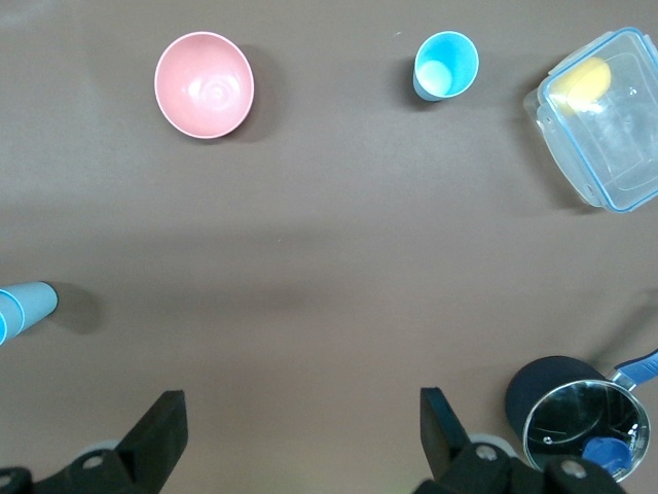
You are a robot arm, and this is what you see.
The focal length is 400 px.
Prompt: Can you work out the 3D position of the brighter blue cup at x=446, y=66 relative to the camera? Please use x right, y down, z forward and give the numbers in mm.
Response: (158, -250, 543)

